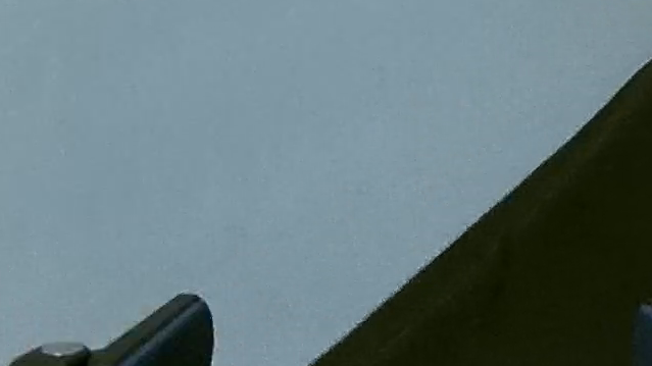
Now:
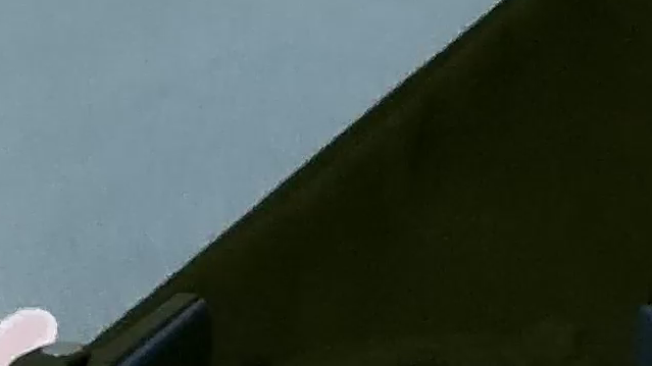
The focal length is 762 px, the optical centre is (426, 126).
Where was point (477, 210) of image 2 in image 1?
[543, 343]
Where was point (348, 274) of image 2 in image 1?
out of view
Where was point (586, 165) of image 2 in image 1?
[637, 302]
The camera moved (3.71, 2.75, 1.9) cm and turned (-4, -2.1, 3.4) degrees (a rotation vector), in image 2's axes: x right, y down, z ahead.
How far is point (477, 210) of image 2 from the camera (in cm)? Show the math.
In image 1: (543, 343)
Lens distortion: too large to triangulate
Estimated depth: about 23.1 cm
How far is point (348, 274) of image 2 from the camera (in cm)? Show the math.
In image 1: out of view, so can't triangulate
Estimated depth: about 21.3 cm
